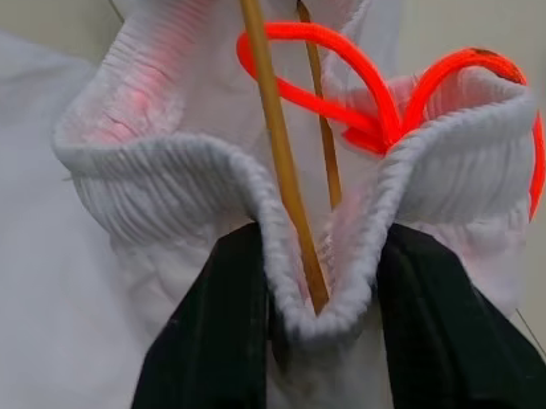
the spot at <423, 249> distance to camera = 3.0 inches.
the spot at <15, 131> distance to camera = 8.8 inches.
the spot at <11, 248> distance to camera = 8.0 inches.
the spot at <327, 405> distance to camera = 3.6 inches.
